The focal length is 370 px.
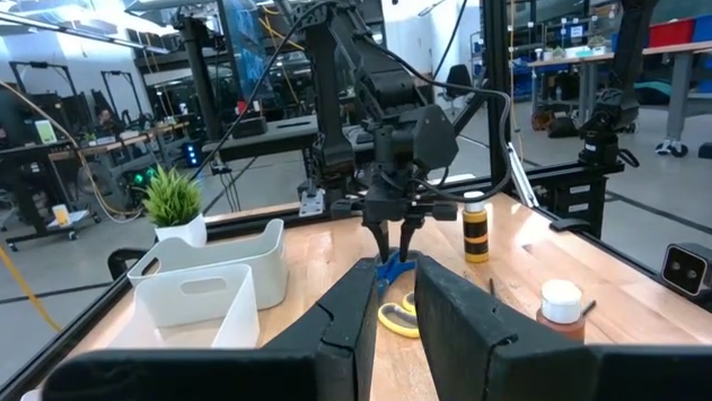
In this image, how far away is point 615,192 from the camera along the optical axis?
2.728 metres

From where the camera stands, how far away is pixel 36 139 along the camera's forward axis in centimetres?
352.8

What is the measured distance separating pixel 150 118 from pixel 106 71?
0.609 meters

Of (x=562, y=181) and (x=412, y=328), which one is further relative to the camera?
(x=562, y=181)

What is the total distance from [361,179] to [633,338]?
0.548 m

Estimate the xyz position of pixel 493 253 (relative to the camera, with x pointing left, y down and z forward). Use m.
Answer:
(-0.203, 0.078, 0.536)

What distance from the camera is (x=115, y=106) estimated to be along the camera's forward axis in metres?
3.908

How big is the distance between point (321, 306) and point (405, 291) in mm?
421

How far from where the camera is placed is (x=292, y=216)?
78.2cm

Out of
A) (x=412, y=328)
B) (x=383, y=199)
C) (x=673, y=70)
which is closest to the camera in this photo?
(x=412, y=328)

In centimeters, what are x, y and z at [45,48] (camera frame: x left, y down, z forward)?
(303.3, -148.9, 357.5)

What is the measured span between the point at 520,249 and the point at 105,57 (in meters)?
4.678

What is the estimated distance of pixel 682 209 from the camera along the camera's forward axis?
7.584 feet

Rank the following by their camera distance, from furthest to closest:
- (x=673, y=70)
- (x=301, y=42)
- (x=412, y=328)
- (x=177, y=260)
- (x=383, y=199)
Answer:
(x=673, y=70) → (x=301, y=42) → (x=177, y=260) → (x=383, y=199) → (x=412, y=328)

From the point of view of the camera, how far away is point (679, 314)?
0.362 metres

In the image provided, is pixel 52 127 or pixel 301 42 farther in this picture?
pixel 52 127

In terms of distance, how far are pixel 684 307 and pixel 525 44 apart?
4.865 meters

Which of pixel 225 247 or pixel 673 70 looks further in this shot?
pixel 673 70

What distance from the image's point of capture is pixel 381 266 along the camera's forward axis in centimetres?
53.0

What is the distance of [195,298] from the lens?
446 mm

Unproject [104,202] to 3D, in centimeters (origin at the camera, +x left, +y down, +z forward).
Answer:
(247.8, 2.2, 358.2)

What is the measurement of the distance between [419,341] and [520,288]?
154 millimetres

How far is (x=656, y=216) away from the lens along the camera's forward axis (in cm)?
228.6
